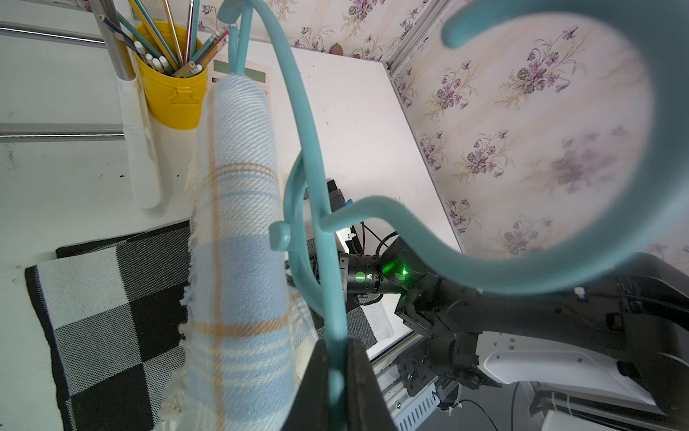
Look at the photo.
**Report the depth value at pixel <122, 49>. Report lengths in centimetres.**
Approximately 31.9 cm.

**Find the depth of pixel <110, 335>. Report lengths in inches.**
Approximately 12.0 in.

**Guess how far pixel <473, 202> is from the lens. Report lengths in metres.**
Approximately 0.732 m.

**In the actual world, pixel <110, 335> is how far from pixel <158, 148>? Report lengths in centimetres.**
Approximately 26.3 cm.

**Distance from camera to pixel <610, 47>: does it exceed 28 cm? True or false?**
True.

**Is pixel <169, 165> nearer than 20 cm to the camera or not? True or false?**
False.

